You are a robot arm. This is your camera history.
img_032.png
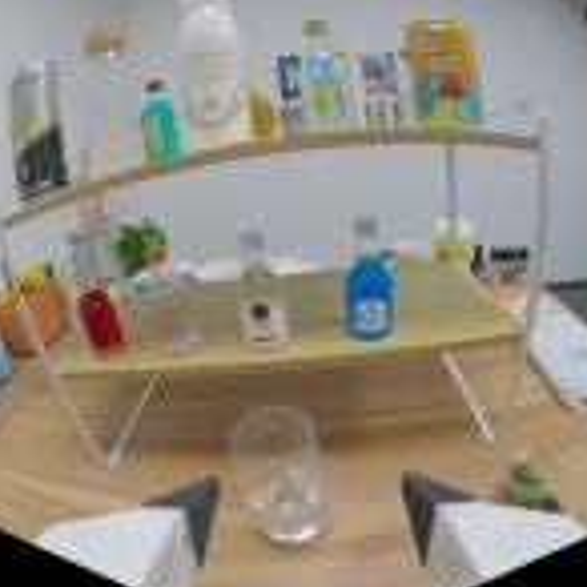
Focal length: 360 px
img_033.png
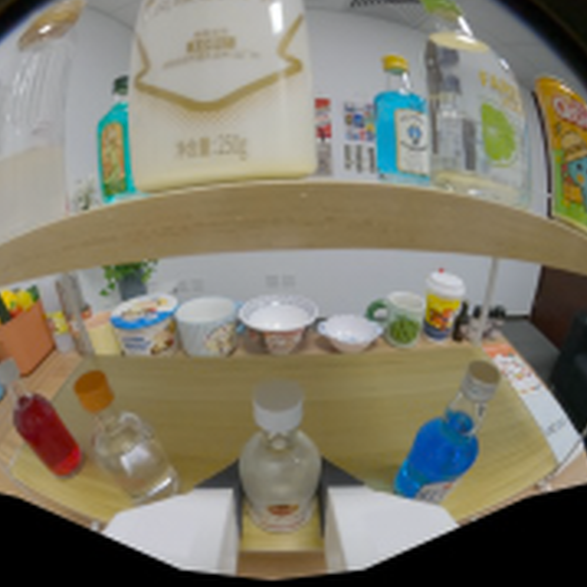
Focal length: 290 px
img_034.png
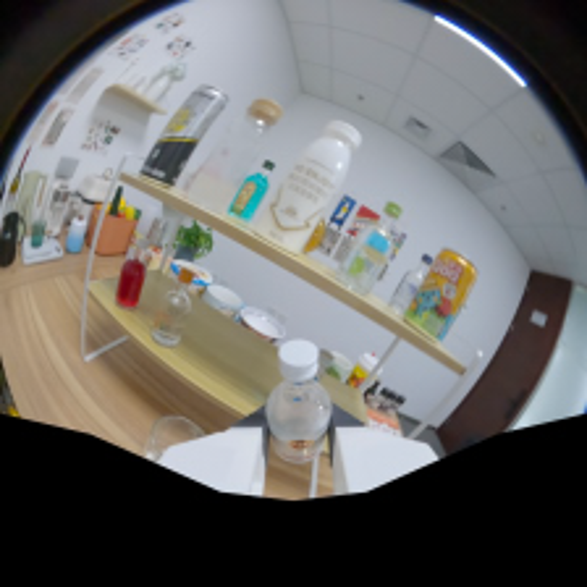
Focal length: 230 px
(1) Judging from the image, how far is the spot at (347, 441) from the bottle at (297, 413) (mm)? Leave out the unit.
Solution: 26
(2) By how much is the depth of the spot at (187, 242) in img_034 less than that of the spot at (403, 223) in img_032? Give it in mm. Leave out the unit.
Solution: 754
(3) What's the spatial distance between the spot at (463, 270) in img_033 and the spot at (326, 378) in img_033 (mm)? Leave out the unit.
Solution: 2242
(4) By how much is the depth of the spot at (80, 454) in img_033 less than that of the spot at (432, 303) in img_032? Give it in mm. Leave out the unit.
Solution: 192
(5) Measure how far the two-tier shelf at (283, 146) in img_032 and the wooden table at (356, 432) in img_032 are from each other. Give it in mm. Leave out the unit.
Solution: 330
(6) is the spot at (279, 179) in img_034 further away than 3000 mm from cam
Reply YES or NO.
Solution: NO.
